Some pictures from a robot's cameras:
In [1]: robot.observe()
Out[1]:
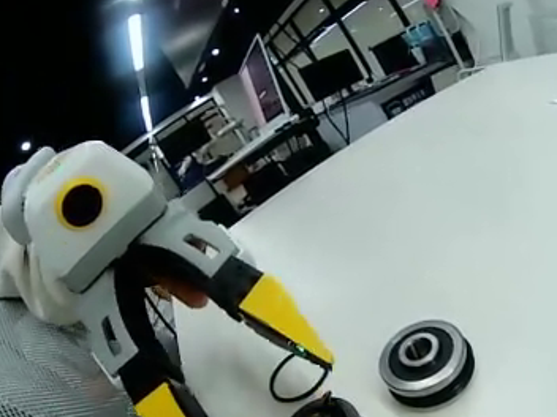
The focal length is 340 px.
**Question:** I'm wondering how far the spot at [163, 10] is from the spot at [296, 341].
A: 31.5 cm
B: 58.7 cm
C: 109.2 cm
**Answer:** C

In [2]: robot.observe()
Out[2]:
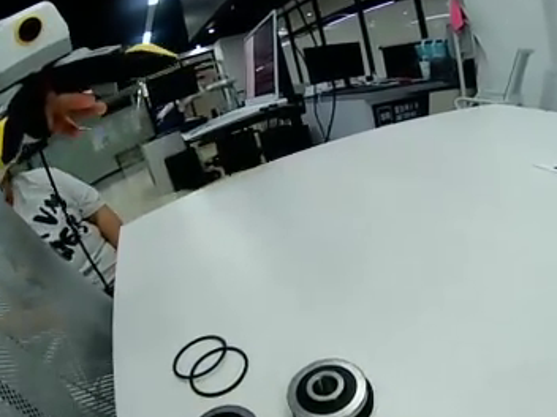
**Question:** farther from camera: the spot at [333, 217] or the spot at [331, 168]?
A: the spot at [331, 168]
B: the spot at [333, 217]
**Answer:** A

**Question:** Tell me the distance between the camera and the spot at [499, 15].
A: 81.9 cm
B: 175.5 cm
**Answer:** B

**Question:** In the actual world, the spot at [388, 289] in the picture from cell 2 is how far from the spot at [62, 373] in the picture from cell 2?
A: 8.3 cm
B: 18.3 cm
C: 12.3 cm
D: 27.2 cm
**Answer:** D

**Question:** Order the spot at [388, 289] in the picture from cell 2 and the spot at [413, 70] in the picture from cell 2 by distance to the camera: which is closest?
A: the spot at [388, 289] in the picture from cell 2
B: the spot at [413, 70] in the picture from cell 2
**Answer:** A

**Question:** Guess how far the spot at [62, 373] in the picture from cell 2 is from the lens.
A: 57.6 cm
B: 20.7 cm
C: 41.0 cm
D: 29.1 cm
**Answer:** B

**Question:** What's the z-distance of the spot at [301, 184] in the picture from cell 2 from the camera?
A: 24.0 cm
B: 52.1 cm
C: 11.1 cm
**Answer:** B

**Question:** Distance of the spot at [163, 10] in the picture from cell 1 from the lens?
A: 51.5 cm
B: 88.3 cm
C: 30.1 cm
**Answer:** B

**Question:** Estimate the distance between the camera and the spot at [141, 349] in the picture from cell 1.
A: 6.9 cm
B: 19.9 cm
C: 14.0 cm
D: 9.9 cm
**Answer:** C

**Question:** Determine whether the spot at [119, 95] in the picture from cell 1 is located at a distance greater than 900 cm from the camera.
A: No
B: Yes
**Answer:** A

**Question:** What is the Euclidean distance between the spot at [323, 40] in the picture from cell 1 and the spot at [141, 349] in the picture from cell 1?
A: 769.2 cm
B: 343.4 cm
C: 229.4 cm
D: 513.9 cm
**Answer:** D

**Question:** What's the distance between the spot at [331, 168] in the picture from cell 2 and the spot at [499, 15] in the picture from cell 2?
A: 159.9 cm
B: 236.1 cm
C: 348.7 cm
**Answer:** B

